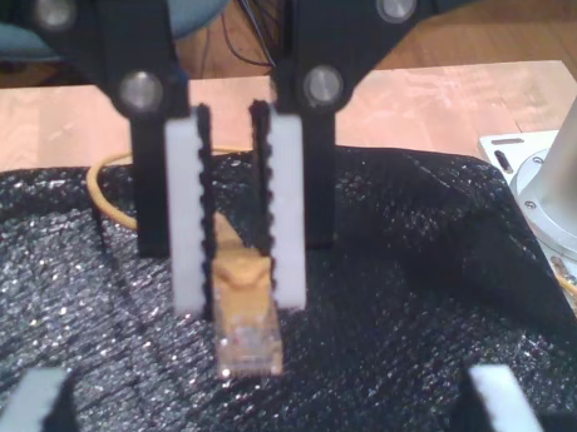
1. Is the surface at <57, 259> nearer than 0.22 m to the camera or not?
[A] Yes
[B] No
[B] No
2. Which one is more distant from the lens: the surface at <200, 133> or the surface at <11, 43>?
[A] the surface at <11, 43>
[B] the surface at <200, 133>
[A] the surface at <11, 43>
3. i need the depth for the surface at <222, 150>
[A] 0.96 m
[B] 0.62 m
[B] 0.62 m
4. which one is more distant the surface at <15, 92> or the surface at <220, 1>
[A] the surface at <15, 92>
[B] the surface at <220, 1>
[B] the surface at <220, 1>
5. Is the camera more than 0.88 m away from the surface at <161, 371>?
[A] No
[B] Yes
[A] No
6. The surface at <222, 150> to the surface at <220, 1>, how far?
[A] 0.72 m
[B] 1.25 m
[A] 0.72 m
